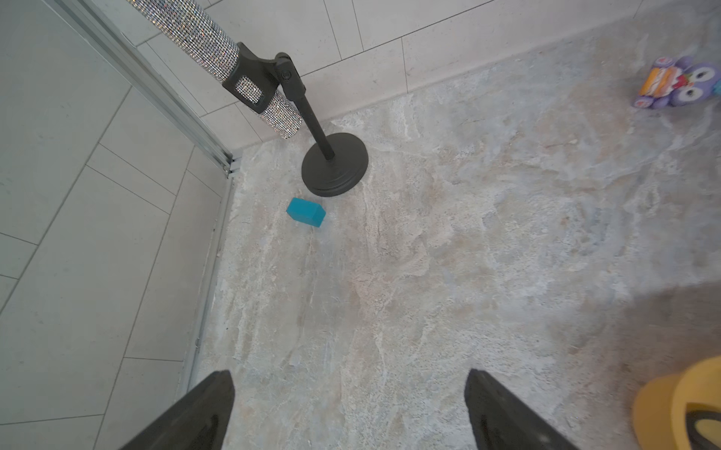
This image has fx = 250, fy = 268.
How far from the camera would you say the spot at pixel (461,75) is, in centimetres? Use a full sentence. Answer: The spot at pixel (461,75) sits 39 centimetres from the camera.
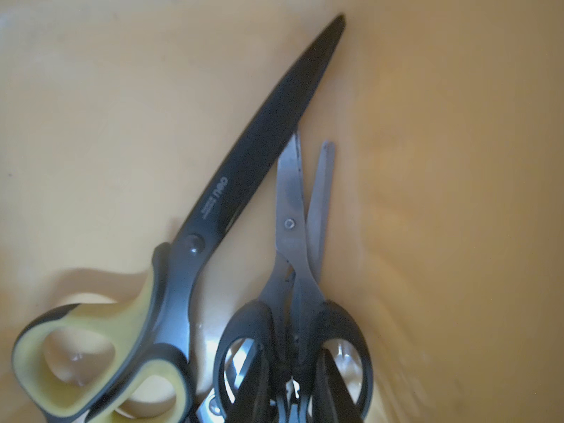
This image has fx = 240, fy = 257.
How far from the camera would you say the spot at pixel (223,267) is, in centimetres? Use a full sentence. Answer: The spot at pixel (223,267) sits 10 centimetres from the camera.
